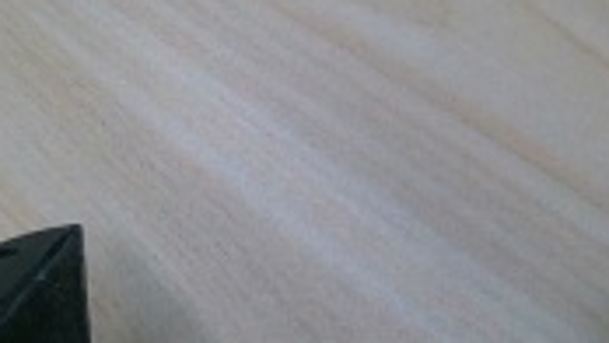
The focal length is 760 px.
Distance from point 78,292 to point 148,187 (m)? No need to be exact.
Approximately 0.04 meters.
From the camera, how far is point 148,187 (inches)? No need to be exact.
It's about 5 inches away.
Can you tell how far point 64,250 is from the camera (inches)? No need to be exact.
Depth: 3 inches.
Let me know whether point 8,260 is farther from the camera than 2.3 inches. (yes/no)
yes
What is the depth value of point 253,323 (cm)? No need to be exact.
Looks like 11 centimeters.
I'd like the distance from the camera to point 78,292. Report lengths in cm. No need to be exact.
Its depth is about 9 centimeters.
